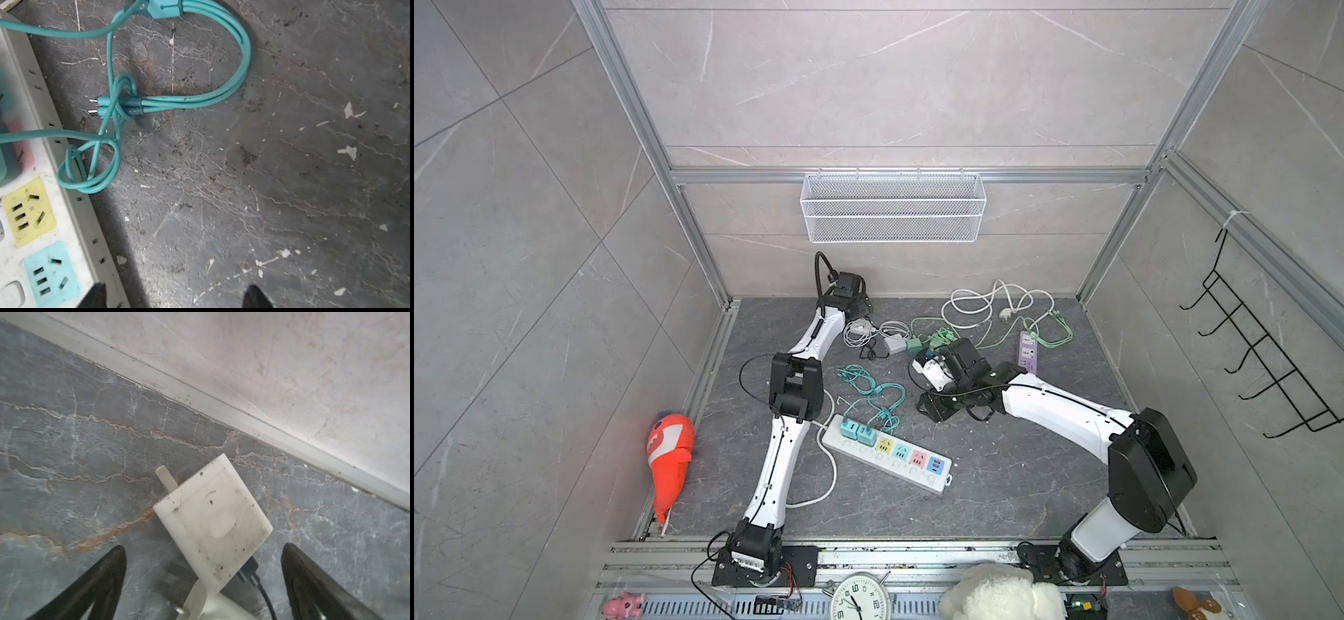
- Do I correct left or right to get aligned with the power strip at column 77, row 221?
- Left.
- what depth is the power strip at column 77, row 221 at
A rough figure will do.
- 18 centimeters.
